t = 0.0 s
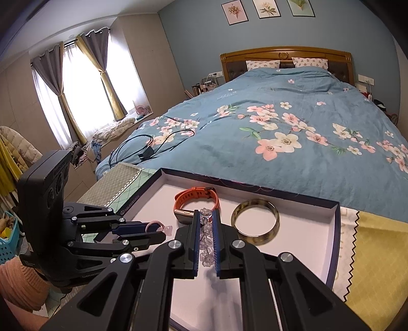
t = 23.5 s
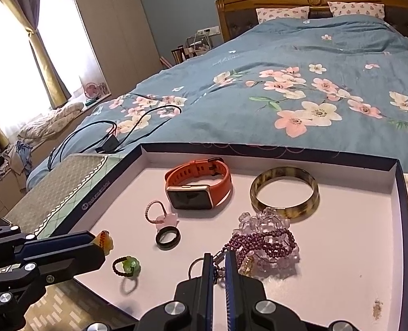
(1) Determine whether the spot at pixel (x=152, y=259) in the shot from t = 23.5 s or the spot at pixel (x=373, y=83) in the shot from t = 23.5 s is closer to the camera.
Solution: The spot at pixel (x=152, y=259) in the shot from t = 23.5 s
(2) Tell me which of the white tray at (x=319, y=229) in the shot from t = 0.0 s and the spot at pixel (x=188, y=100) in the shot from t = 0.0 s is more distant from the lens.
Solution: The spot at pixel (x=188, y=100) in the shot from t = 0.0 s
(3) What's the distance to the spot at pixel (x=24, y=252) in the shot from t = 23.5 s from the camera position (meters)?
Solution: 0.126 m
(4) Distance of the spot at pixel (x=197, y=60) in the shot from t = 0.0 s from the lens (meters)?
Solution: 2.052 m
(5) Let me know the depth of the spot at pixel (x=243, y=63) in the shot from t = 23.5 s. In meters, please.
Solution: 0.860 m
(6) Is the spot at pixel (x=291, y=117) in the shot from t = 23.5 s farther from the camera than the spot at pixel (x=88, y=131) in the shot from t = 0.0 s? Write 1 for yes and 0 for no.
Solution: 0
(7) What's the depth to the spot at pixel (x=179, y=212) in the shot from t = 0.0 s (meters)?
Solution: 0.202 m
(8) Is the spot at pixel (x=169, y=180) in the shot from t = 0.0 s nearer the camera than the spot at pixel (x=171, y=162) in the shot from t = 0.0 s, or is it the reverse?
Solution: The spot at pixel (x=169, y=180) in the shot from t = 0.0 s
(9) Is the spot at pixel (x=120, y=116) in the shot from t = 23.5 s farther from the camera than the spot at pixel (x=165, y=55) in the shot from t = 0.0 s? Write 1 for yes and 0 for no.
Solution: 0
